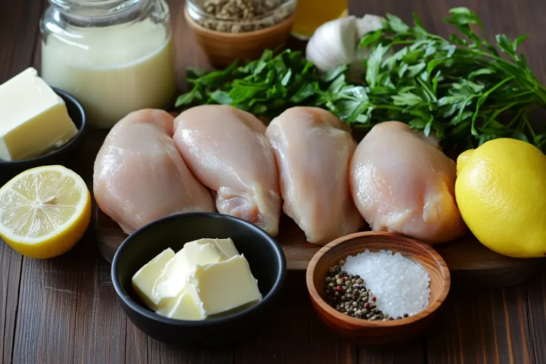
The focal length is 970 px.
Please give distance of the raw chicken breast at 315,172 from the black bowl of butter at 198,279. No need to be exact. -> 14 cm
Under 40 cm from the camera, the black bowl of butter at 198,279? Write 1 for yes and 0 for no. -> 0
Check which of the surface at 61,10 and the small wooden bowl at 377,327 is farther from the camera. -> The surface at 61,10 is the farther one.
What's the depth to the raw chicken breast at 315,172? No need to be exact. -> The depth is 71 cm.
